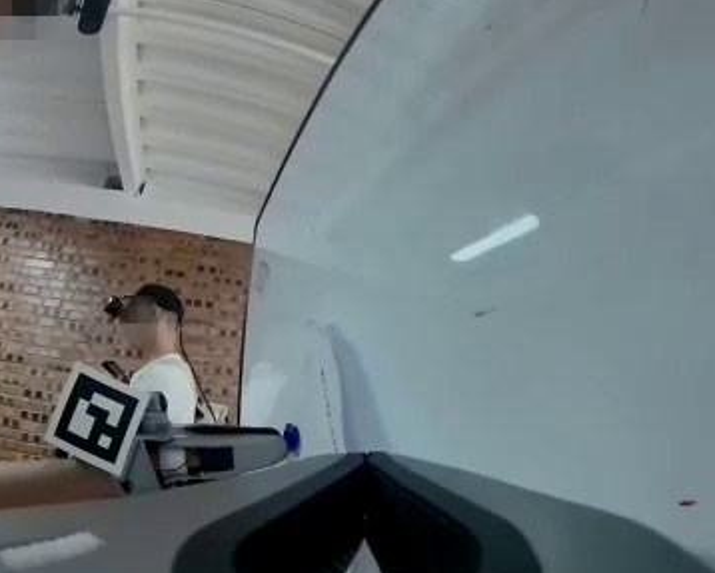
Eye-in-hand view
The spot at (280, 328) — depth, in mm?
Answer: About 378 millimeters from the camera.
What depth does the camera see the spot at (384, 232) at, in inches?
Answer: Close to 7.9 inches.
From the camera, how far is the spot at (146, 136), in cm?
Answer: Looks like 157.4 centimeters.
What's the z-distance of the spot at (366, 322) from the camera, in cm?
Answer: Estimated at 20.0 centimeters.
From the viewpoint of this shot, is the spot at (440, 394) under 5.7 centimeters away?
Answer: No
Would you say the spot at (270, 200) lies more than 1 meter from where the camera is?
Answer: No
